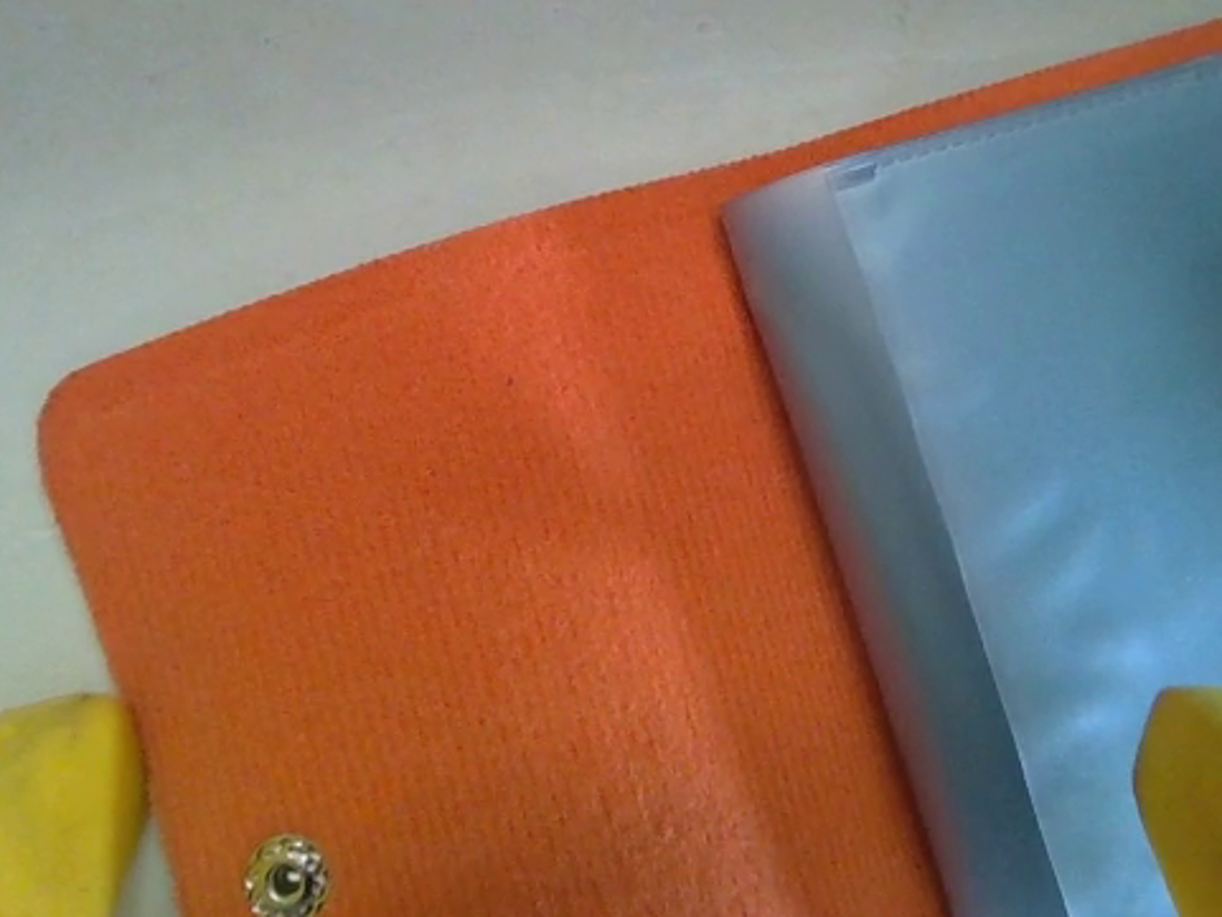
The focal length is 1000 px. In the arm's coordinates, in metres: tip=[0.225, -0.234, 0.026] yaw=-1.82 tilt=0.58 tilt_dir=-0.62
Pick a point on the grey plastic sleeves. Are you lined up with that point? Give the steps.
Grey plastic sleeves: pixel (1101, 501)
Where the gripper would land: (619, 724)
Offset right in the picture ≈ 0.049 m
Offset up in the picture ≈ 0.022 m
Picture right, in the arm's axes = (cos(yaw), sin(yaw)) = (cos(-1.82), sin(-1.82)) = (-0.247, -0.969)
Picture up, in the arm's axes = (-sin(yaw), cos(yaw)) = (0.969, -0.247)
Move = offset right × picture right + offset up × picture up = 0.049 × (-0.247, -0.969) + 0.022 × (0.969, -0.247) = (0.009, -0.053) m
Target = tip + move = (0.225, -0.234) + (0.009, -0.053) = (0.234, -0.287) m
Length of the move = √(0.009² + (-0.053)²) = 0.054 m
Lined up (within 0.02 m)? 0.054 ≥ 0.02, so no
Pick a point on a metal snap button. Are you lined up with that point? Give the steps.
Metal snap button: pixel (285, 880)
Where the gripper would land: (619, 724)
Offset right in the picture ≈ -0.032 m
Offset up in the picture ≈ -0.012 m
Picture right, in the arm's axes = (cos(yaw), sin(yaw)) = (cos(-1.82), sin(-1.82)) = (-0.247, -0.969)
Picture up, in the arm's axes = (-sin(yaw), cos(yaw)) = (0.969, -0.247)
Move = offset right × picture right + offset up × picture up = -0.032 × (-0.247, -0.969) + (-0.012) × (0.969, -0.247) = (-0.004, 0.034) m
Target = tip + move = (0.225, -0.234) + (-0.004, 0.034) = (0.221, -0.200) m
Length of the move = √((-0.004)² + 0.034²) = 0.034 m
Lined up (within 0.02 m)? 0.034 ≥ 0.02, so no
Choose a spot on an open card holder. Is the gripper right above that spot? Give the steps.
Open card holder: pixel (491, 577)
Where the gripper would land: (619, 724)
Offset right in the picture ≈ -0.013 m
Offset up in the picture ≈ 0.015 m
Picture right, in the arm's axes = (cos(yaw), sin(yaw)) = (cos(-1.82), sin(-1.82)) = (-0.247, -0.969)
Picture up, in the arm's axes = (-sin(yaw), cos(yaw)) = (0.969, -0.247)
Move = offset right × picture right + offset up × picture up = -0.013 × (-0.247, -0.969) + 0.015 × (0.969, -0.247) = (0.018, 0.009) m
Target = tip + move = (0.225, -0.234) + (0.018, 0.009) = (0.243, -0.225) m
Length of the move = √(0.018² + 0.009²) = 0.02012 m
Lined up (within 0.02 m)? 0.02012 ≥ 0.02, so no
